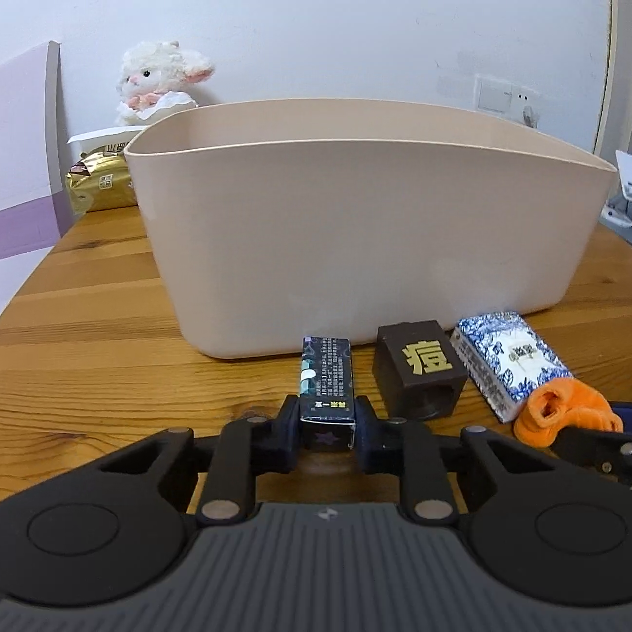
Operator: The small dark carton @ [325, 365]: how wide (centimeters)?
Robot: 2.1 centimeters.
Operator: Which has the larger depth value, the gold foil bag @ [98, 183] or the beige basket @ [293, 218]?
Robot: The gold foil bag.
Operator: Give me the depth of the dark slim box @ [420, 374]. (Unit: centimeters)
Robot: 15.4 centimeters.
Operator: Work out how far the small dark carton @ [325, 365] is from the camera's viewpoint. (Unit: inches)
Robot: 6.3 inches.
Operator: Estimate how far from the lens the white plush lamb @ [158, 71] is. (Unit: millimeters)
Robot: 395 millimeters.
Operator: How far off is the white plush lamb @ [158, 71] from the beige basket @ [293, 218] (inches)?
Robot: 18.4 inches.
